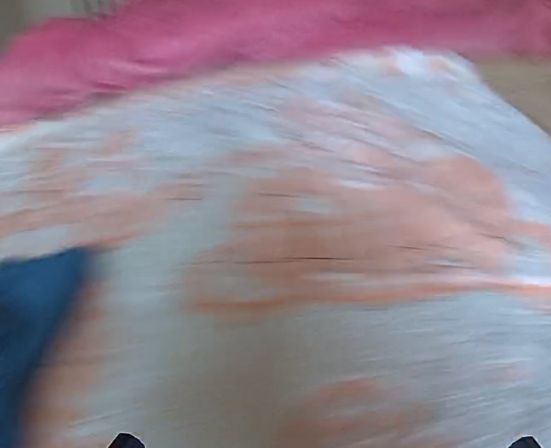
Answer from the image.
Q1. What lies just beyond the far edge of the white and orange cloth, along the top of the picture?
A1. Something pink, like bedding

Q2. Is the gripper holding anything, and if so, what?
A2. Nothing visible

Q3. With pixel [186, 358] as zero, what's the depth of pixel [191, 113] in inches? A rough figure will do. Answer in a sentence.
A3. The depth offset of pixel [191, 113] relative to pixel [186, 358] is 13 in.

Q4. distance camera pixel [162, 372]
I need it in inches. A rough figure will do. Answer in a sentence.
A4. From the viewpoint of this photo, pixel [162, 372] is 9 in away.

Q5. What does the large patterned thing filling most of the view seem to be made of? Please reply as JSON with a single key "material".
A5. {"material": "fabric"}

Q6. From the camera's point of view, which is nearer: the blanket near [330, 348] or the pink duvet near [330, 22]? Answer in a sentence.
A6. Comparing how far the blanket near [330, 348] and the pink duvet near [330, 22] are from the camera, the nearer is the blanket.

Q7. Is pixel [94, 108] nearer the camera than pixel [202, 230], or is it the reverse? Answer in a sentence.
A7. Of pixel [94, 108] and pixel [202, 230], the one in front from the camera's view is pixel [202, 230].

